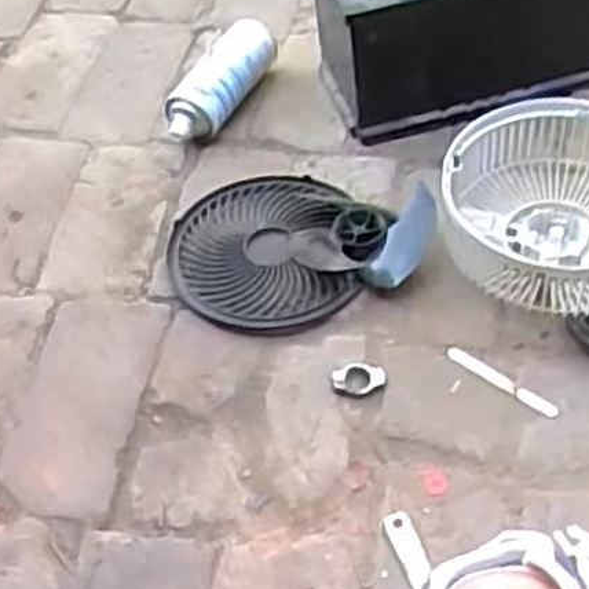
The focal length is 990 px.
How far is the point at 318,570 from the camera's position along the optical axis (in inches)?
30.97

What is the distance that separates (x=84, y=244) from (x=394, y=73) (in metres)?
0.368

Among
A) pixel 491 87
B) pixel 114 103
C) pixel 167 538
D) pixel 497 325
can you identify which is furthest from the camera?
pixel 114 103

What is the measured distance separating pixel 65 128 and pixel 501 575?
0.756 m

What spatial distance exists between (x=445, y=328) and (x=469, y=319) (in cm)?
2.4

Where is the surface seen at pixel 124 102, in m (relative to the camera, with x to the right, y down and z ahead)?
(-0.200, -0.226, 1.173)

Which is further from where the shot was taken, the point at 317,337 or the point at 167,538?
the point at 317,337

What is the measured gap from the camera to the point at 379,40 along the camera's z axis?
3.219 ft

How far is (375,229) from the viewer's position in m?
0.957

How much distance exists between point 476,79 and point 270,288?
31.5 centimetres

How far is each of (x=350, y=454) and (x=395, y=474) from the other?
4.3cm

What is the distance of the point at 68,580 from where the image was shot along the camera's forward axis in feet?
2.643

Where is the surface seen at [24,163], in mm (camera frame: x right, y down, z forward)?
(-308, -150, 1135)

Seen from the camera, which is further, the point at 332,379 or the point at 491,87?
the point at 491,87

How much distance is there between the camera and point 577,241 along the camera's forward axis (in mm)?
924

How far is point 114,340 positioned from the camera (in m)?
0.953

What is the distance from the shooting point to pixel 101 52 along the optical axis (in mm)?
1241

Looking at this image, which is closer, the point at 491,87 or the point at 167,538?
the point at 167,538

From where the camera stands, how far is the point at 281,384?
89.6cm

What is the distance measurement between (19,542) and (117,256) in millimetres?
317

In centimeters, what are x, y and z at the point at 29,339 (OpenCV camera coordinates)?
(-25.8, 4.4, 96.7)

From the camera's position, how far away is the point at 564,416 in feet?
2.759

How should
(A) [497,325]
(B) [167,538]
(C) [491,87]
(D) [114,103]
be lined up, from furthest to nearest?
1. (D) [114,103]
2. (C) [491,87]
3. (A) [497,325]
4. (B) [167,538]
